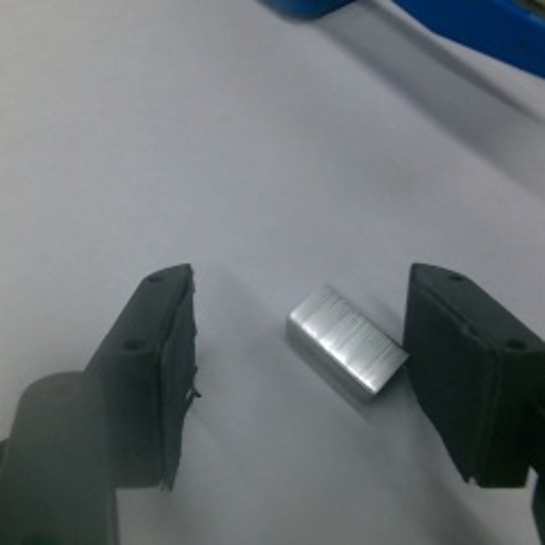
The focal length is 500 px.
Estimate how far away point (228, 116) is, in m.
0.147
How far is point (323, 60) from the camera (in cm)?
15.8
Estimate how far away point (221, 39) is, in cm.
16.5
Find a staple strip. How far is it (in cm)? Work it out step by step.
Position in the image: (344, 341)
Edge pixels: (303, 302), (388, 380)
Size in the image = √((388 - 303)² + (380 - 302)²) = 115 px
Real size ≈ 2.5 cm
Depth = focal length × real size / size in the image = 500 × 2.5 / 115 = 10.9 cm
